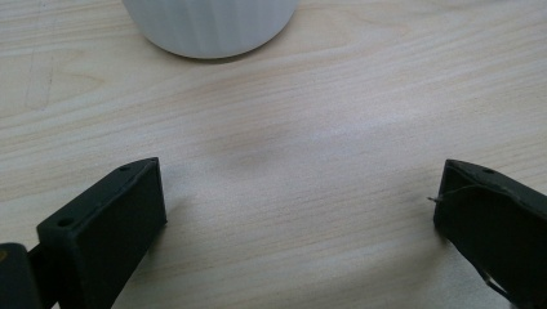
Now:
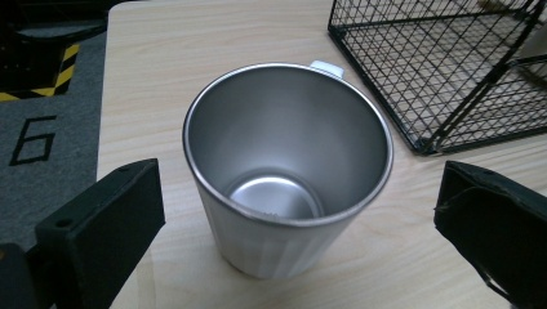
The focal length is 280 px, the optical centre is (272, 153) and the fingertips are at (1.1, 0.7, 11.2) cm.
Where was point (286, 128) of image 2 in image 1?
out of view
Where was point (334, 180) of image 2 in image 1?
out of view
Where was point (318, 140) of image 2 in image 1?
out of view
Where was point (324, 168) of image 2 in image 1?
out of view
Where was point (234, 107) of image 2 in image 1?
out of view
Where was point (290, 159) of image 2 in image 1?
out of view
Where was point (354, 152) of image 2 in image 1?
out of view
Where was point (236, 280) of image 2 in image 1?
[163, 66]
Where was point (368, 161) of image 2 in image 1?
out of view
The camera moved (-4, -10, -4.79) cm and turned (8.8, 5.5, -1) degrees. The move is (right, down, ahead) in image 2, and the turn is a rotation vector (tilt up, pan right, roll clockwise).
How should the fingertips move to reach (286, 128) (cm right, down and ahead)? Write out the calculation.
Same point in image 1: out of view, so can't triangulate
Estimated depth ≈ 17.2 cm
Right of the camera = (x − centre x) × depth ÷ focal length = (286 − 272) × 17.2 ÷ 280 = 0.9 cm
Down from the camera = (y − centre y) × depth ÷ focal length = (128 − 153) × 17.2 ÷ 280 = -1.5 cm
From the fingertips = (right, down, depth) − fingertips = (0.9, -1.5, 17.2) − (1.1, 0.7, 11.2) = (-0.2, -2.2, 6.0) cm
Would closing now pinch that exact spot? no
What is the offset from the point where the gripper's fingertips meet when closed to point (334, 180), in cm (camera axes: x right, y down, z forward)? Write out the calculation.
Same point in image 1: out of view, so can't triangulate
Estimated depth ≈ 16.6 cm
Right of the camera = (x − centre x) × depth ÷ focal length = (334 − 272) × 16.6 ÷ 280 = 3.7 cm
Down from the camera = (y − centre y) × depth ÷ focal length = (180 − 153) × 16.6 ÷ 280 = 1.6 cm
From the fingertips = (right, down, depth) − fingertips = (3.7, 1.6, 16.6) − (1.1, 0.7, 11.2) = (2.6, 0.9, 5.4) cm
Would closing now pinch that exact spot? no
